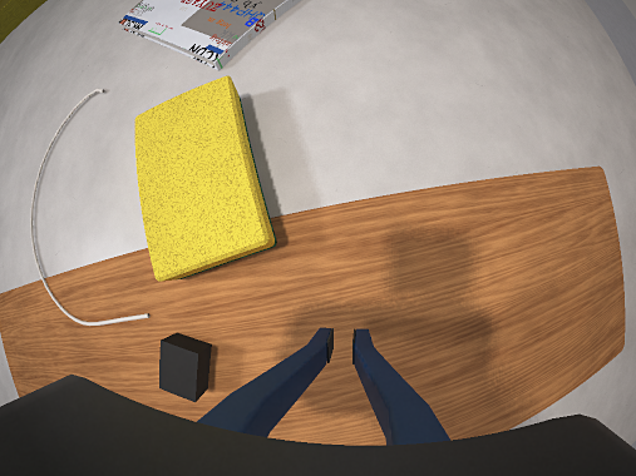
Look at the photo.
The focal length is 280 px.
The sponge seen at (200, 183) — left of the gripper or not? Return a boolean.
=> True
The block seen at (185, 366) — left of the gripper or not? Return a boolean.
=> True
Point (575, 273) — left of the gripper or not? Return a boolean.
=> False
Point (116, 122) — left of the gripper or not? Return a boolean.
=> True
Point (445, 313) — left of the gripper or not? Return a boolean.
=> False
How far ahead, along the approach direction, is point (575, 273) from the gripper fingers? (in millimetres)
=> 55mm
